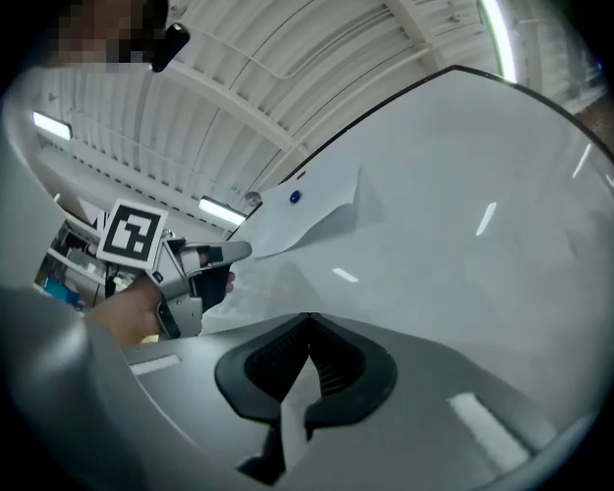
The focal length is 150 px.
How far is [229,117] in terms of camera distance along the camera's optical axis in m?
1.014

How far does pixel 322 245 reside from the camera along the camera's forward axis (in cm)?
19.2

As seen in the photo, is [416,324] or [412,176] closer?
[416,324]

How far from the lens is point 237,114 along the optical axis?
2.880 ft

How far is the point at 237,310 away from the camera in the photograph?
1.027 feet

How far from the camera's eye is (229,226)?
2.255m

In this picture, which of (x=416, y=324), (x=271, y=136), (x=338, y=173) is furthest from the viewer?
(x=271, y=136)

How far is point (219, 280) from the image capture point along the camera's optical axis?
0.200 m

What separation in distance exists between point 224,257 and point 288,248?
103 millimetres

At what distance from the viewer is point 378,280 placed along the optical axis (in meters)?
0.124

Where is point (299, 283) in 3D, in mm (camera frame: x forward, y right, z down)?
(199, -11, 52)

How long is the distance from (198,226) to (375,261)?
2739 millimetres

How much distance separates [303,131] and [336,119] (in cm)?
32.8

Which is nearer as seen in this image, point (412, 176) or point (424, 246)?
point (424, 246)

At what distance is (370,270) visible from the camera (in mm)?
133

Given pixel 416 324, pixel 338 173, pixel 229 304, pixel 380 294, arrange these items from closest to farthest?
pixel 416 324 < pixel 380 294 < pixel 338 173 < pixel 229 304

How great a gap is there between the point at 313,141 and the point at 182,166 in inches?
62.07

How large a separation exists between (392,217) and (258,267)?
263mm

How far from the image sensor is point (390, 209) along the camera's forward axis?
13.9 centimetres

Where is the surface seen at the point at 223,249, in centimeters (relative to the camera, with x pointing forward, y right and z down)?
(18.1, -11.0, 0.6)

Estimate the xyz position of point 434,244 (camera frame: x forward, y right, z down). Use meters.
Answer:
(0.098, 0.104, -0.001)

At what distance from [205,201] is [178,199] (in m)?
0.847
